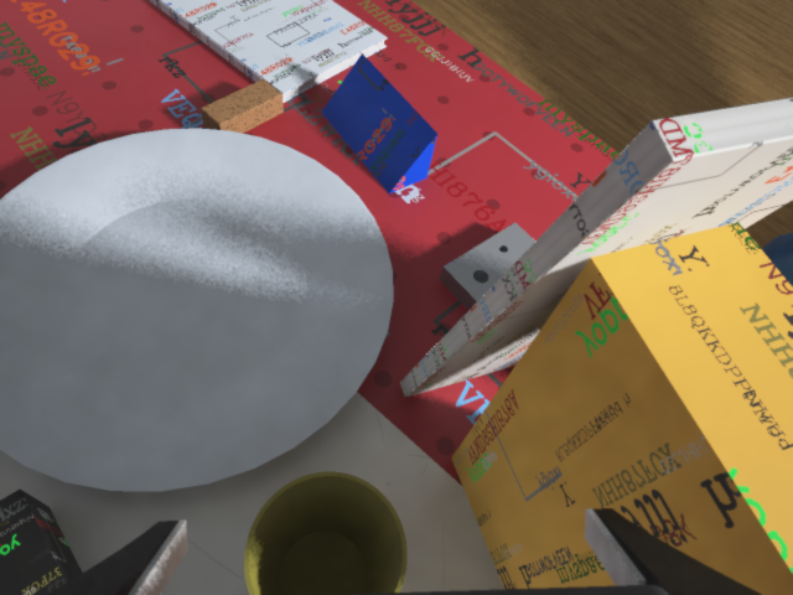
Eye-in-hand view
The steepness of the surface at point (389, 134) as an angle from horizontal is 51°.
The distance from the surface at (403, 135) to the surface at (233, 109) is 13.2 cm.
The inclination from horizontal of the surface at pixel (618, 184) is 90°.
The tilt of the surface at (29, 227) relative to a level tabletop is 15°.
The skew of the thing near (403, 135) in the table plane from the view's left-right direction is 56°.
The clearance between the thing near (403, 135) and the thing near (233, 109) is 3.1 cm.
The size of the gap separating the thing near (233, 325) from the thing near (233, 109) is 0.7 cm.
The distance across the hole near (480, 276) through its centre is 1.1 cm.
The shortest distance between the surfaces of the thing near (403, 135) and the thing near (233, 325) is 3.9 cm.
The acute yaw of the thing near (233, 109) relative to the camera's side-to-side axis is 46°.
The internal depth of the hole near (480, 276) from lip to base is 0.7 cm.
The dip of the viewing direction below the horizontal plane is 56°.
